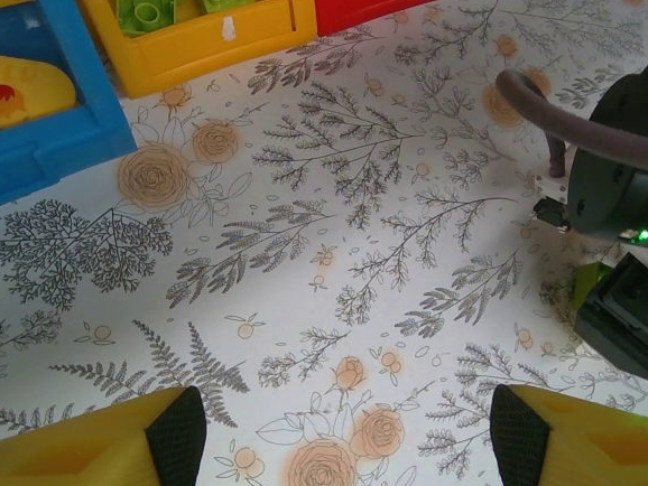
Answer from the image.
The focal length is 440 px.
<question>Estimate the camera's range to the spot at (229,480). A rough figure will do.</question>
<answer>23 cm from the camera.</answer>
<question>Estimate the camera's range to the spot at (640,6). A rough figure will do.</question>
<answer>41 cm from the camera.</answer>
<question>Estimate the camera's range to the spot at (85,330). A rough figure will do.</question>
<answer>23 cm from the camera.</answer>
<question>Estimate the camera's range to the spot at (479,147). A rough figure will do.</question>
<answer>32 cm from the camera.</answer>
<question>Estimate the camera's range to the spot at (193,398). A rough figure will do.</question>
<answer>9 cm from the camera.</answer>
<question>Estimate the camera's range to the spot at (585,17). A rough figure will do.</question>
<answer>38 cm from the camera.</answer>
